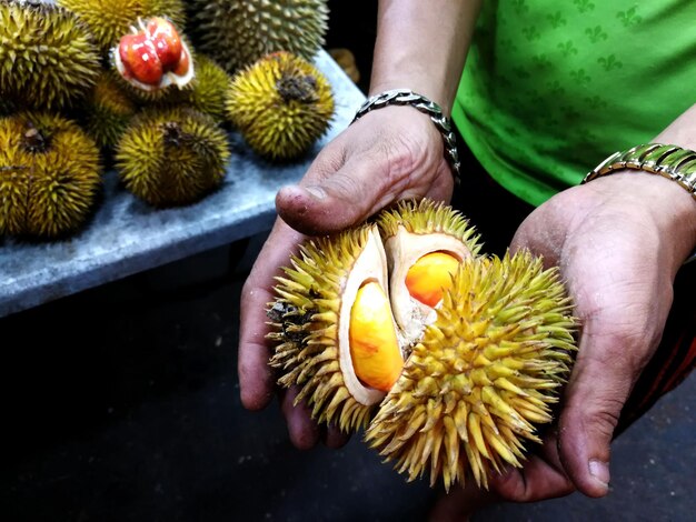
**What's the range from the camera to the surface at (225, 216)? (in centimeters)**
I'd say 65.8 centimetres.

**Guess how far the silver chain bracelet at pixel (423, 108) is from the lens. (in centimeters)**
55.5 centimetres, roughly.

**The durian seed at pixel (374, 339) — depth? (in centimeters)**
Around 44.3 centimetres.

